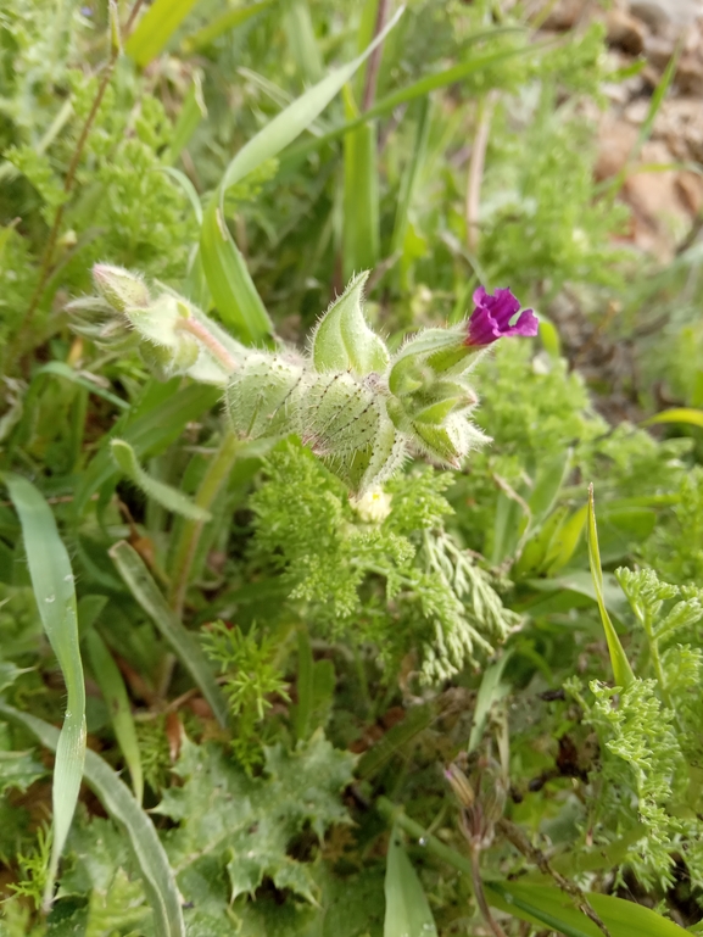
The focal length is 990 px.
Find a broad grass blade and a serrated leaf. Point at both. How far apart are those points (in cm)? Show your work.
Broad grass blade: at (244, 163), depth ≈ 19.4 cm
Serrated leaf: at (251, 815), depth ≈ 19.3 cm
Difference across the image ≈ 12.8 cm
Depth difference = 19.4 − 19.3 = 0.1 cm
Distance = √(difference across the image² + depth difference²) = √(12.8² + 0.1²) = 12.8 cm
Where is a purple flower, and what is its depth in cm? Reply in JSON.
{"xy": [498, 318], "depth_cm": 15.8}
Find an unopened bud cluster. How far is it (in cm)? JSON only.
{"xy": [321, 381], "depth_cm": 16.4}
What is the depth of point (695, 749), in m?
0.174
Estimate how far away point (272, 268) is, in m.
0.267
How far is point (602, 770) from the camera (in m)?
0.179
